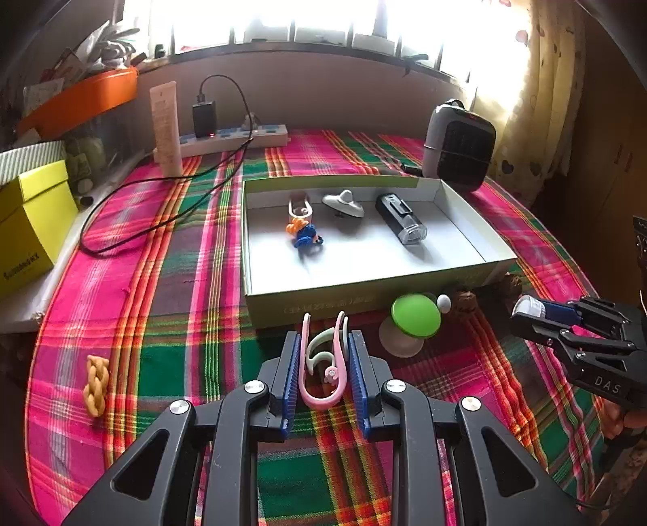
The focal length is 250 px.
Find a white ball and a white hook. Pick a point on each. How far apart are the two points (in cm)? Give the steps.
White ball: pixel (444, 302), depth ≈ 15.0 cm
White hook: pixel (343, 202), depth ≈ 23.0 cm
Difference across the image ≈ 10.5 cm
Depth difference = 23.0 − 15.0 = 8.0 cm
Straight-line distance = √(difference across the image² + depth difference²) = √(10.5² + 8.0²) = 13.2 cm
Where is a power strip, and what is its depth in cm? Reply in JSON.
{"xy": [235, 140], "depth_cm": 36.6}
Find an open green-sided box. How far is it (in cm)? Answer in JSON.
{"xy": [465, 211], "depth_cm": 24.6}
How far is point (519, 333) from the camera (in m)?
0.137
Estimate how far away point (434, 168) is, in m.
0.319
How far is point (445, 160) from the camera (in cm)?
30.6
